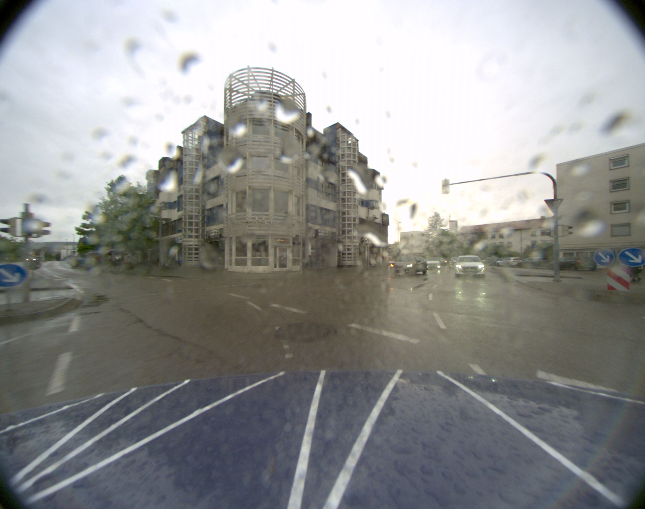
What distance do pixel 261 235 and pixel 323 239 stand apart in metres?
8.56

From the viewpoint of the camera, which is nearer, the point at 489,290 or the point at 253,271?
the point at 489,290

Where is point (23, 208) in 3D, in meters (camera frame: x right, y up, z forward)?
(-9.54, 1.53, 7.19)

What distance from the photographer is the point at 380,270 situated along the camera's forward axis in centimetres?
2062

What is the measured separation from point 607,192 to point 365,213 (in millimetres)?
29706

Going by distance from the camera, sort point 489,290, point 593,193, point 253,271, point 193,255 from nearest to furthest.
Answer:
1. point 489,290
2. point 253,271
3. point 193,255
4. point 593,193

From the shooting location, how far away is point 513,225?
63.0m

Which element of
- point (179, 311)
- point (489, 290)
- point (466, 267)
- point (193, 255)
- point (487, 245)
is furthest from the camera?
point (487, 245)

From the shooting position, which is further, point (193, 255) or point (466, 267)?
point (193, 255)

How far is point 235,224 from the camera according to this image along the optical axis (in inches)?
788

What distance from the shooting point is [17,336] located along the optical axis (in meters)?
4.75

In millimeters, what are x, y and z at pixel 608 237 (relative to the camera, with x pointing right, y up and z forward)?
(35373, 2443, 28189)

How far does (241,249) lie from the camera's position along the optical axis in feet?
75.8

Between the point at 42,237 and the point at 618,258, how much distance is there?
18826 mm

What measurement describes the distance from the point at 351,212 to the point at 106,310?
26.8 meters

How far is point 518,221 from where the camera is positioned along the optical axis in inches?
2511

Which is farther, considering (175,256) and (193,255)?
(175,256)

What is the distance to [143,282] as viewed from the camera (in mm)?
14283

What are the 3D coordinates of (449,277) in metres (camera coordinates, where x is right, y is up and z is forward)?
(7.77, -1.28, 13.97)

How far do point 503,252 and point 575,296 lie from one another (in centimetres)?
6439

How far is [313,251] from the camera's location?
83.4 feet

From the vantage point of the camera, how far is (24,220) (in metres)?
7.21

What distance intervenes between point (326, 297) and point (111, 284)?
13.3 meters
